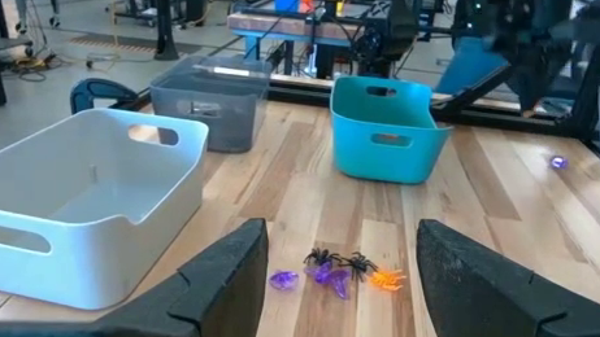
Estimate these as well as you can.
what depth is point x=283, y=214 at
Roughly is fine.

Approximately 44cm

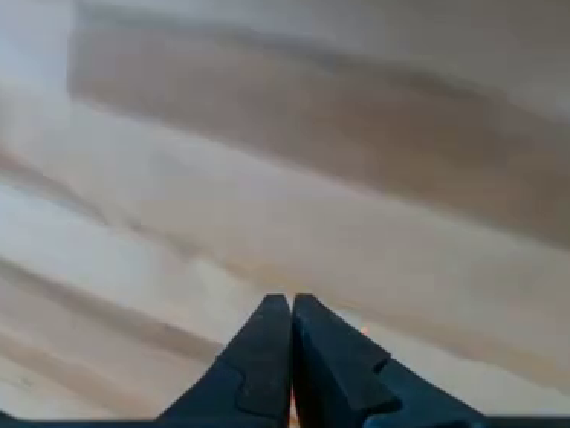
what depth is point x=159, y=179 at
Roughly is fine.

Approximately 21cm

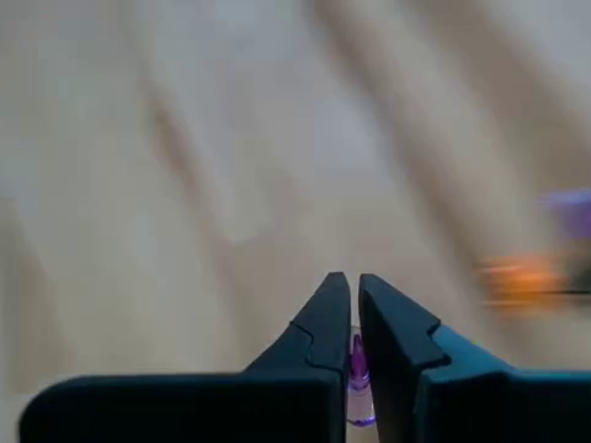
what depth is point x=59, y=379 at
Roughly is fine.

Approximately 20cm

